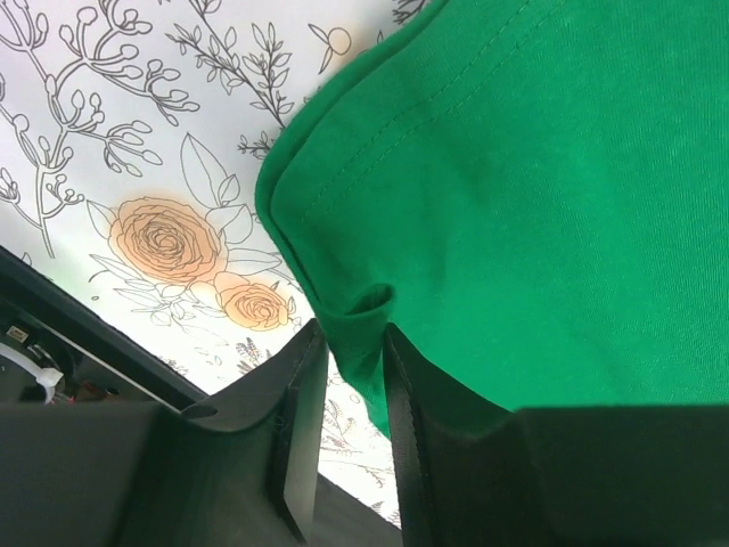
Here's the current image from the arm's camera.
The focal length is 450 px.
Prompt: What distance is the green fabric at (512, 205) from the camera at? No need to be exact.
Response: 14 cm

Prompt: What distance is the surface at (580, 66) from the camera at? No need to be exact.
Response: 11 cm

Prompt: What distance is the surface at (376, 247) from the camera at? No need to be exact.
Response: 16 cm

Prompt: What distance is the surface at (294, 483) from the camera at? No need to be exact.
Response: 9 cm

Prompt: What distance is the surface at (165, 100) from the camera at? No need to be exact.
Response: 12 cm

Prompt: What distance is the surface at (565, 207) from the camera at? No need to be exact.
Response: 14 cm

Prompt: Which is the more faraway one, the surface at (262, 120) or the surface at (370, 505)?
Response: The surface at (370, 505)

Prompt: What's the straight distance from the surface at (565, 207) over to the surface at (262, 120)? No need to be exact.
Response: 10 cm

